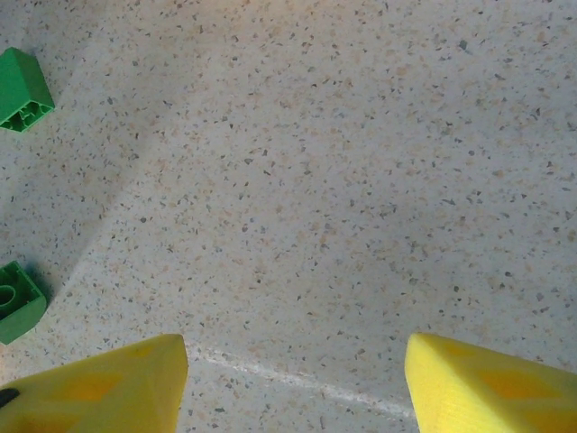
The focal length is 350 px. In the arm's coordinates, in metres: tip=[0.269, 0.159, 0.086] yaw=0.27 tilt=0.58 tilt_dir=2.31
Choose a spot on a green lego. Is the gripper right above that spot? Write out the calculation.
Green lego: pixel (24, 94)
Going straight down, the gripper lands at: (340, 301)
Gap right in the picture: about -0.184 m
Gap up in the picture: about 0.116 m
Picture right, in the arm's axes = (cos(yaw), sin(yaw)) = (cos(0.27), sin(0.27)) = (0.964, 0.267)
Picture up, in the arm's axes = (-sin(yaw), cos(yaw)) = (-0.267, 0.964)
Move = gap right * picture right + gap up * picture up = -0.184 * (0.964, 0.267) + 0.116 * (-0.267, 0.964) = (-0.208, 0.063) m
Goal = tip + move = (0.269, 0.159) + (-0.208, 0.063) = (0.061, 0.222) m
Length of the move = sqrt((-0.208)^2 + 0.063^2) = 0.217 m
Lined up (within 0.02 m)? 0.217 >= 0.02, so no
